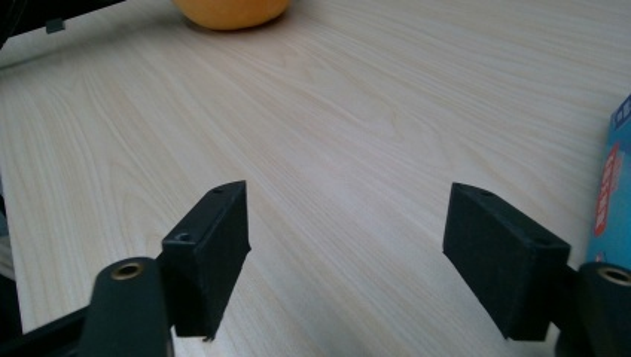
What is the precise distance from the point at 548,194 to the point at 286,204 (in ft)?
0.48

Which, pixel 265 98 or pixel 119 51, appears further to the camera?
pixel 119 51

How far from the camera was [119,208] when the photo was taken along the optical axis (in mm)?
204

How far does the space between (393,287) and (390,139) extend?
4.14 inches

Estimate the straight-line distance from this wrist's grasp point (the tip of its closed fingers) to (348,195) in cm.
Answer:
8.0

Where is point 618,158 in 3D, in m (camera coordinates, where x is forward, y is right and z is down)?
(0.155, 0.146, -0.010)

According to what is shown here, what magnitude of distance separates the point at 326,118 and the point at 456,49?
5.77 inches

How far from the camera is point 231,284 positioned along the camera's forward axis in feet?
0.28

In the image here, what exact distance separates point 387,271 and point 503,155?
0.11 meters

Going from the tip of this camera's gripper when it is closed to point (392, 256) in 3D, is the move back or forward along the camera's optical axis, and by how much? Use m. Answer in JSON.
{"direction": "forward", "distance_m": 0.051}

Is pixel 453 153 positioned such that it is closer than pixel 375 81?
Yes

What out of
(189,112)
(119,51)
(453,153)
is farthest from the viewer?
(119,51)

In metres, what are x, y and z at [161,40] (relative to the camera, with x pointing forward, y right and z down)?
(0.373, -0.178, -0.159)

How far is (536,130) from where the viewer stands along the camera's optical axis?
0.695 feet

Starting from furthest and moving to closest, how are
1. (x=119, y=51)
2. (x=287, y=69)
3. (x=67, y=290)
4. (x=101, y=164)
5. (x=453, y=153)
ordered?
(x=119, y=51), (x=287, y=69), (x=101, y=164), (x=453, y=153), (x=67, y=290)

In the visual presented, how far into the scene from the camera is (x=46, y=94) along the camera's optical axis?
315mm

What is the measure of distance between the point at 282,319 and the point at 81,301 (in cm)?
10.6

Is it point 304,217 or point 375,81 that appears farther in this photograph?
point 375,81

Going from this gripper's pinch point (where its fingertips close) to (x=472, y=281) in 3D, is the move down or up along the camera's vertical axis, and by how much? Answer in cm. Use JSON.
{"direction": "down", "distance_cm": 2.2}

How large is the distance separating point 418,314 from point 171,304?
0.11m

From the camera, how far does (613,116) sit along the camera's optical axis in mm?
197

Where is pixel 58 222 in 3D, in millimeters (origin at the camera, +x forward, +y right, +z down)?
(202, -162, 28)

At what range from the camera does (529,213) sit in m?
0.17

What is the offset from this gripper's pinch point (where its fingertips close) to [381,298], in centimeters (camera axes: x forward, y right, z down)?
(3.7, 2.2, 4.9)

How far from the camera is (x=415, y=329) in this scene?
0.14m

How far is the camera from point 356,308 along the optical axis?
148 mm

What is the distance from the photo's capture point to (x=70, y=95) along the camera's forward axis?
309 millimetres
